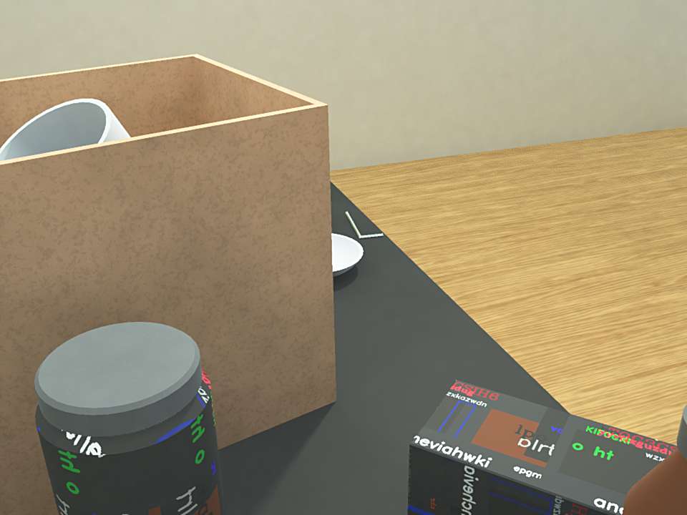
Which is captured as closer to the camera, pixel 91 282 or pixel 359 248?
pixel 91 282

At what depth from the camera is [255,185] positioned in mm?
440

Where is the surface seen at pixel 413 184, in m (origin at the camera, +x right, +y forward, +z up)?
(0.285, 2.997, 0.296)

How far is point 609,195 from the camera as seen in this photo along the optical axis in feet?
9.337

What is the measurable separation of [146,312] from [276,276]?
0.281 ft

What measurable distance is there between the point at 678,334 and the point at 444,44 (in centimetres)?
163.1

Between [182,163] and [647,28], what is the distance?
11.234 feet

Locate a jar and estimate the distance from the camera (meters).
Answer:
(129, 424), 0.305 meters

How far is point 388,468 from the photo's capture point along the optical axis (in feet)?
1.574

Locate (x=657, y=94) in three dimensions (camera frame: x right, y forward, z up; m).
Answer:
(1.485, 3.512, 0.771)

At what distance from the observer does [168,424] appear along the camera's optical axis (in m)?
0.317

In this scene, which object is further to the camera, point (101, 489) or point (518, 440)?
point (518, 440)

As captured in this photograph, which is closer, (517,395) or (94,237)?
(94,237)

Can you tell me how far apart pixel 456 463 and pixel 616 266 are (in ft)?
6.863

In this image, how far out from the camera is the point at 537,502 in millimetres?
362

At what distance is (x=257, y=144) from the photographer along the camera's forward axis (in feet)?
1.413

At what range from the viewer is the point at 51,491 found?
17.29 inches

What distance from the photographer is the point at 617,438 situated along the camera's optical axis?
39.0 centimetres
